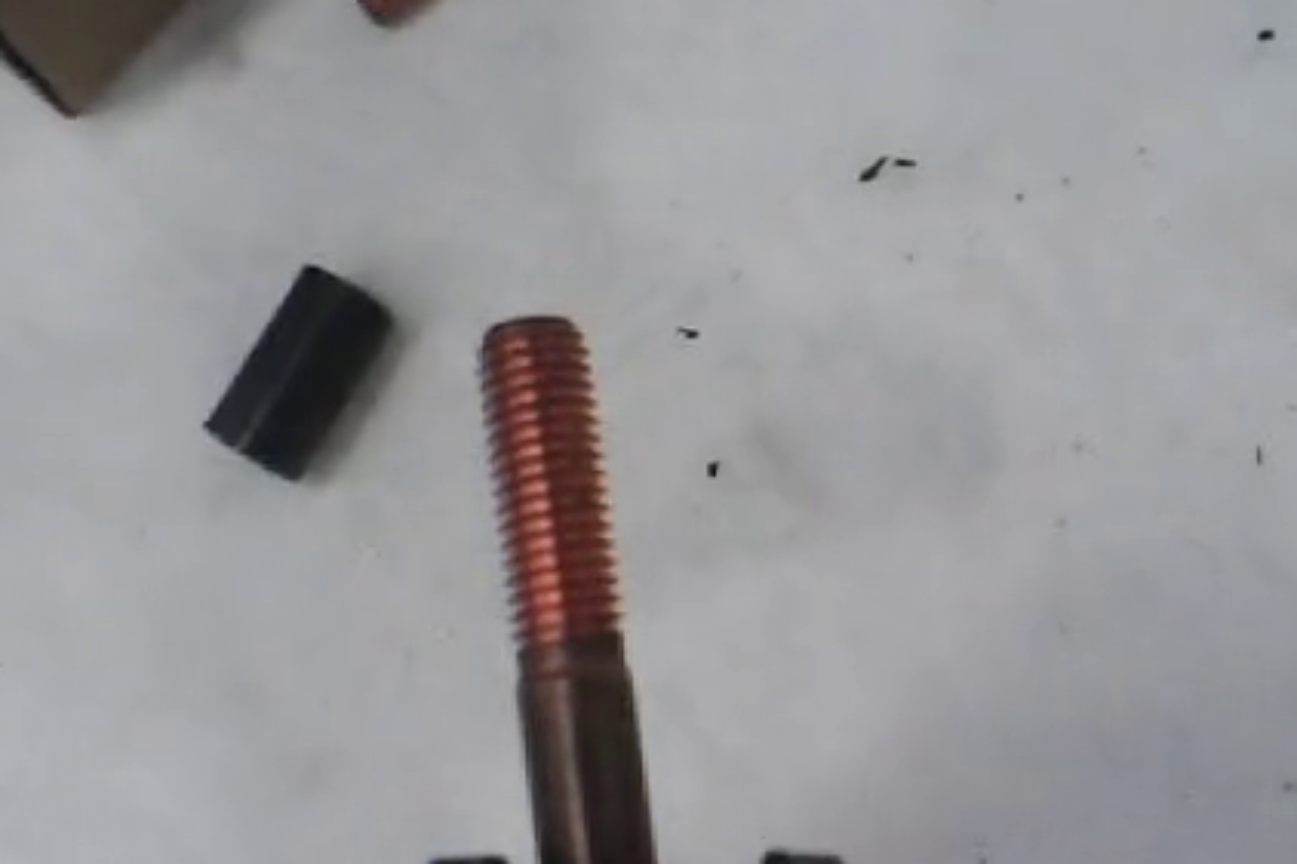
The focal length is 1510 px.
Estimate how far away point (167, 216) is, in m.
0.26
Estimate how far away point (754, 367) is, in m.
0.26
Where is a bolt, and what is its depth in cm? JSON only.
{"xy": [560, 554], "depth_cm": 11.8}
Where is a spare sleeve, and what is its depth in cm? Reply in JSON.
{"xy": [299, 367], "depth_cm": 24.3}
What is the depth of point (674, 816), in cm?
25.3
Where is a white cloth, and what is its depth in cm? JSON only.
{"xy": [1169, 493], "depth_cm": 25.9}
